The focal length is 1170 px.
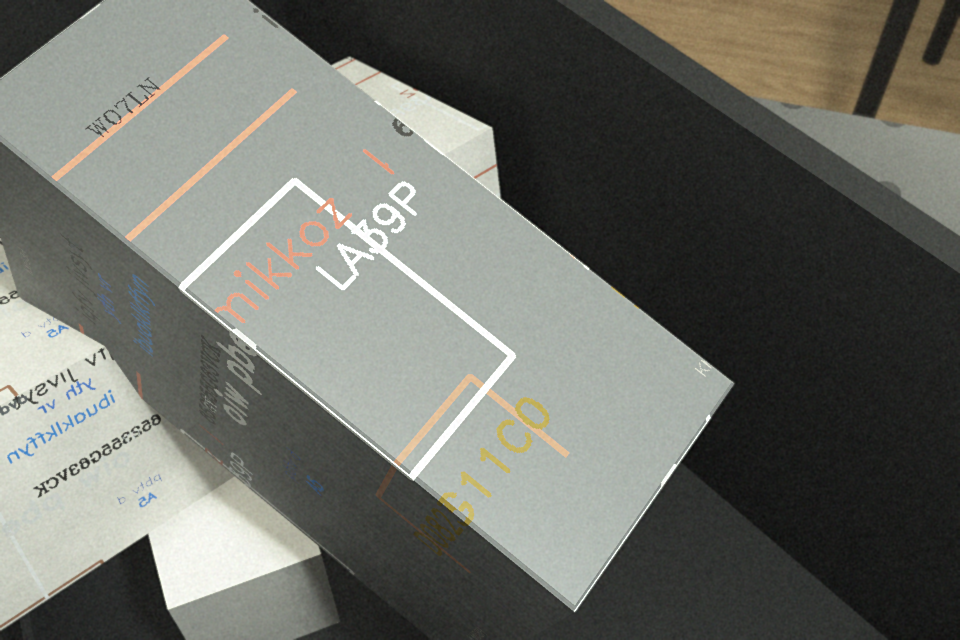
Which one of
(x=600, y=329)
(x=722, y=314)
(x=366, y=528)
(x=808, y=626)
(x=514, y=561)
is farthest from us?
(x=808, y=626)

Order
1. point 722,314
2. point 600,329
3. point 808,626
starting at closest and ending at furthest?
1. point 600,329
2. point 722,314
3. point 808,626

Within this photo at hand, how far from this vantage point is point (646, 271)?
14.55 inches

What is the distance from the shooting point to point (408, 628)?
1.261ft

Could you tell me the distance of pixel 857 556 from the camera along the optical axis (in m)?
0.374

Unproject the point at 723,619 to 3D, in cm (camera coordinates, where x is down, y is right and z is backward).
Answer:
(10.1, 8.2, -39.4)

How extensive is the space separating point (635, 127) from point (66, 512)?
190 millimetres

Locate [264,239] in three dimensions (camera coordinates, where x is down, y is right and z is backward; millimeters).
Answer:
(-17, -45, -243)

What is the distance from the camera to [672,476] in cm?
42.5

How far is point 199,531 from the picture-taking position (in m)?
0.348

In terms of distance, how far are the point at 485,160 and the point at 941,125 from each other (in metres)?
1.527

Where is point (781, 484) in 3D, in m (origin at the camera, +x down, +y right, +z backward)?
(0.054, 0.099, -0.383)

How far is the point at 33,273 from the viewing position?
0.296 metres

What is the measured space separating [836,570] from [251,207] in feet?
0.804

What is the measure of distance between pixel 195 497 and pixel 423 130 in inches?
5.22

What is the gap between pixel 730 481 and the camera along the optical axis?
408 mm

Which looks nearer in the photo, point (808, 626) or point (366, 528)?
point (366, 528)

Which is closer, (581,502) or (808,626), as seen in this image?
(581,502)

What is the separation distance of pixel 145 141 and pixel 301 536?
14.5cm

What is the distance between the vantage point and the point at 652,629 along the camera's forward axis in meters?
0.392

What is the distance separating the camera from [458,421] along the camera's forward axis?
0.775ft

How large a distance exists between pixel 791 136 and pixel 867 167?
0.241 meters

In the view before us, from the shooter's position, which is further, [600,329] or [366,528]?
[366,528]
